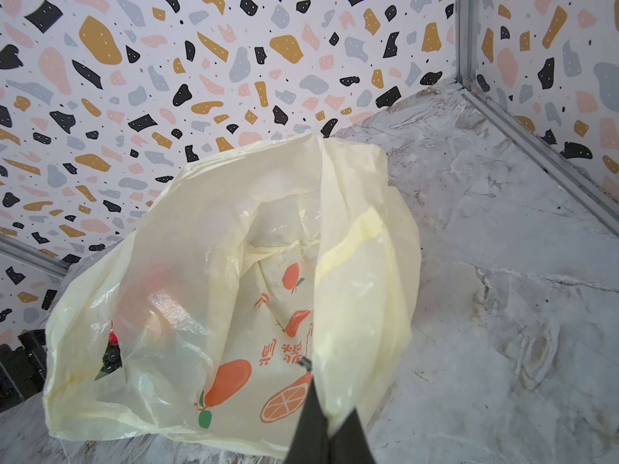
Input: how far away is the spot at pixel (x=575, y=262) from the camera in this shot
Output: 27.1 centimeters
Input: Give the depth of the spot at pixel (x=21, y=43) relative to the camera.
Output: 46.9 centimeters
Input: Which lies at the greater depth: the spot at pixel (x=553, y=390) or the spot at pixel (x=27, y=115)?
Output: the spot at pixel (x=27, y=115)
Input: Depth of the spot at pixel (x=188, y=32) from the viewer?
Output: 48.0 centimeters
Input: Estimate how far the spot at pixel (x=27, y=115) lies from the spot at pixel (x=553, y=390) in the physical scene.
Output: 90.6 centimeters
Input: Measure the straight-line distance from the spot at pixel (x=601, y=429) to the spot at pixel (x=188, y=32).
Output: 72.9 centimeters
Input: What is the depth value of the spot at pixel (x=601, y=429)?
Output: 20.3 centimeters
